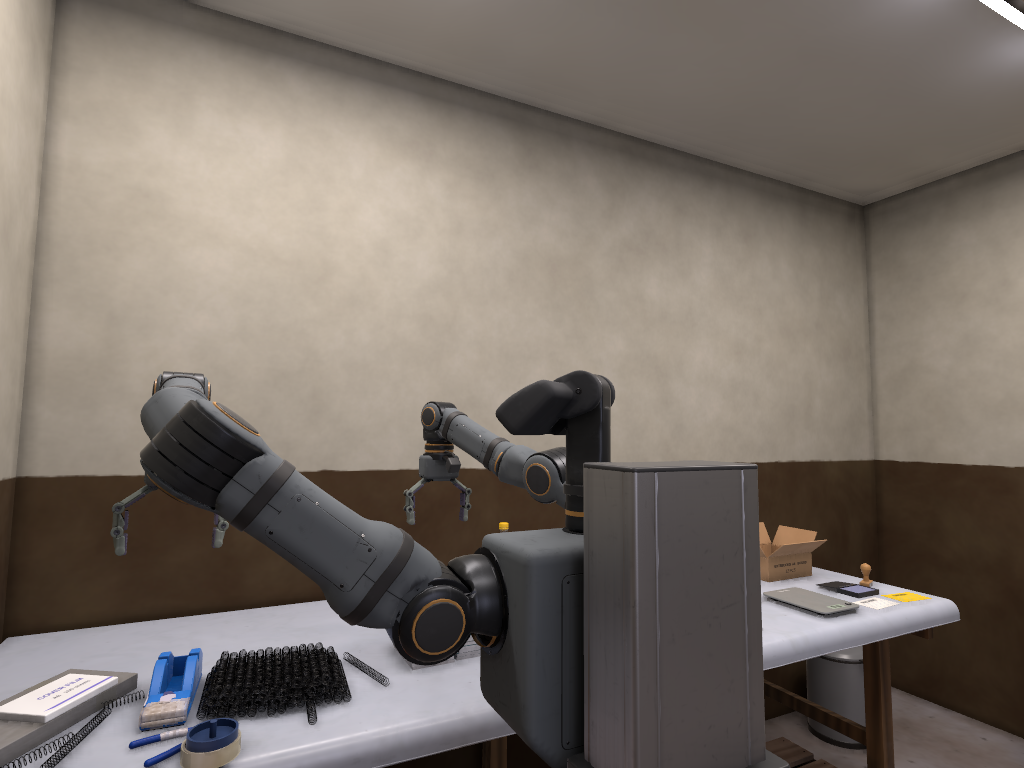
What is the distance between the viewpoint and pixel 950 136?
2389 millimetres

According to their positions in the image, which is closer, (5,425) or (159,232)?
(5,425)

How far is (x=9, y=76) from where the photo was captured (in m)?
1.266

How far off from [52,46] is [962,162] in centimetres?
351.9

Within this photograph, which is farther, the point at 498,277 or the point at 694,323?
the point at 694,323

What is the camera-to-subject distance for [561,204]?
87.68 inches

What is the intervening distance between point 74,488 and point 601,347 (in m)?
1.756

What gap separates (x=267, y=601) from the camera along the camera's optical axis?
166.4 cm

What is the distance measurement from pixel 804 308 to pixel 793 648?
1.913m

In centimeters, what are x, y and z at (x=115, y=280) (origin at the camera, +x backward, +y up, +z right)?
(-155.2, 28.6, -109.5)

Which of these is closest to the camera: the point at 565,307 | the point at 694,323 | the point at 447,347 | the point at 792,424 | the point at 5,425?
the point at 5,425

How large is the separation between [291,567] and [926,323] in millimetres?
3076

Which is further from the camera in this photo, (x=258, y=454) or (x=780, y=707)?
(x=780, y=707)

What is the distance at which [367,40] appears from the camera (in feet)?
6.037

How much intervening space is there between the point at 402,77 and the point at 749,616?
2.009 meters

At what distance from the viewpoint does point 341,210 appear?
184.1 centimetres

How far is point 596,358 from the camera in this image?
88.58 inches

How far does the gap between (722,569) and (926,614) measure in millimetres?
1613

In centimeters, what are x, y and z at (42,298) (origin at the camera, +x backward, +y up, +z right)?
(-147.8, 22.5, -123.5)

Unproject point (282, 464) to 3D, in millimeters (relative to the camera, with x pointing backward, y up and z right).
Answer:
(-586, -84, -239)

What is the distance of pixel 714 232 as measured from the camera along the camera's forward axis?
2593mm

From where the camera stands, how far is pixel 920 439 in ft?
9.212

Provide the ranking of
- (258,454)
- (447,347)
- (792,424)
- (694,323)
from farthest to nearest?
(792,424)
(694,323)
(447,347)
(258,454)
